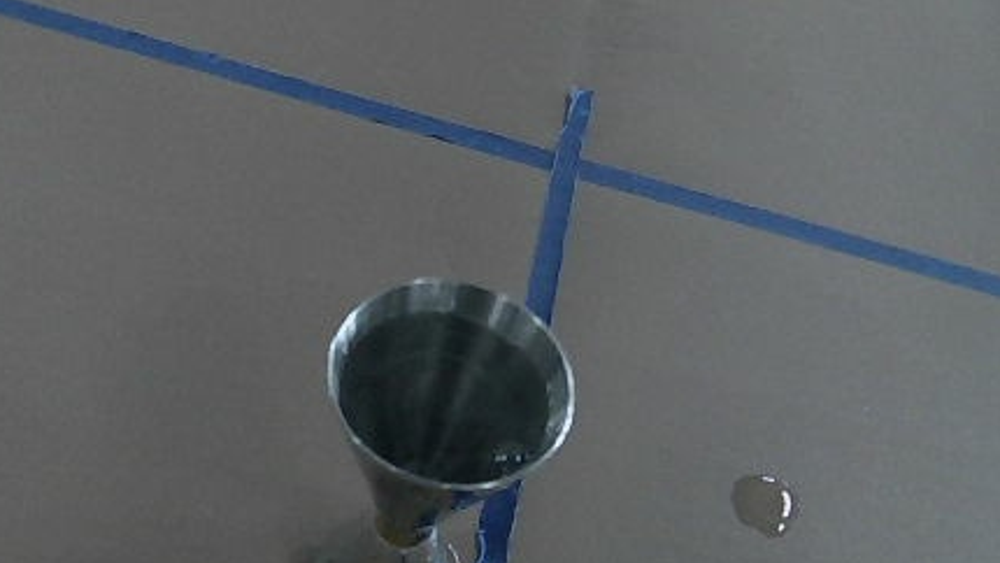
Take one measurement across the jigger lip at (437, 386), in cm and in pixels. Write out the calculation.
Actual size ≈ 4.8 cm
Endpoints: (329, 386), (573, 386)
Size in pixels = 573 - 329 = 244 px
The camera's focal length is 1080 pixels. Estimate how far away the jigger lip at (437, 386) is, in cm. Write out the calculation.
Distance from the camera = focal length × actual size / size in pixels = 1080 × 4.8 / 244 = 21.2 cm
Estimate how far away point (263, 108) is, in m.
0.389
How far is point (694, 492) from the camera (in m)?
0.338
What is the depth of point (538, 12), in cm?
43.8
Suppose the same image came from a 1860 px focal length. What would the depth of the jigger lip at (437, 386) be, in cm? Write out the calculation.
Distance from the camera = focal length × actual size / size in pixels = 1860 × 4.8 / 244 = 36.6 cm
